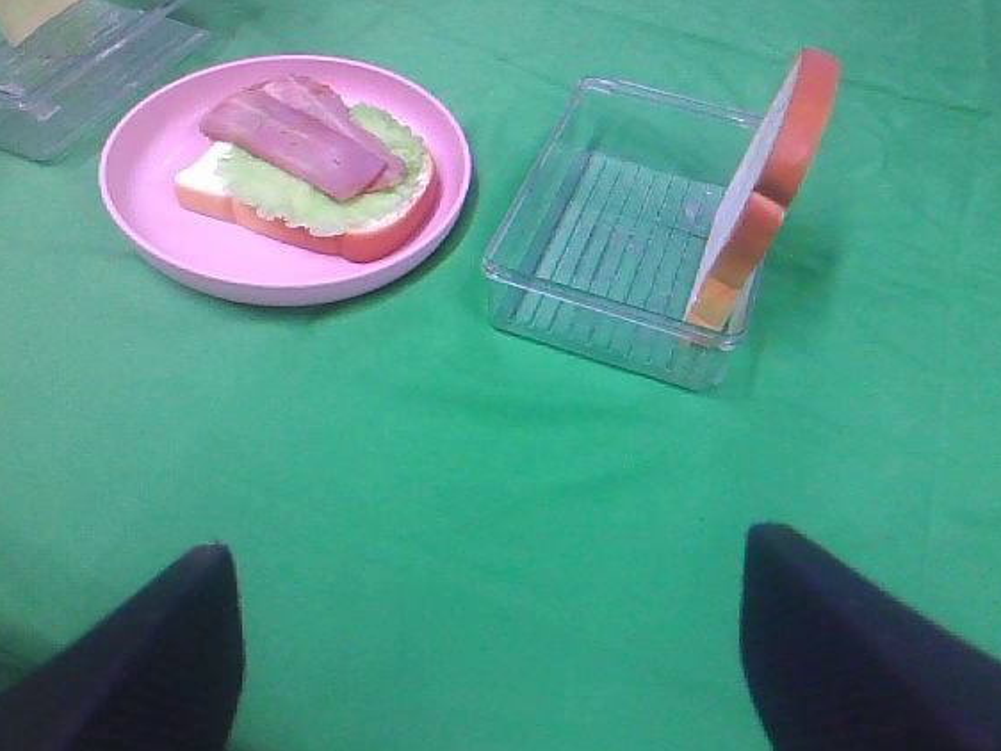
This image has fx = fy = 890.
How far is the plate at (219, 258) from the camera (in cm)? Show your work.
Physical size: about 20.2 cm
Edge pixels: (100, 180), (469, 180)
Apparent size = 469 - 100 = 369 px
Depth = focal length * physical size / apparent size = 890 * 20.2 / 369 = 48.7 cm
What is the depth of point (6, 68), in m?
0.589
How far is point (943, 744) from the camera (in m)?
0.074
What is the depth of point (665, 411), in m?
0.441
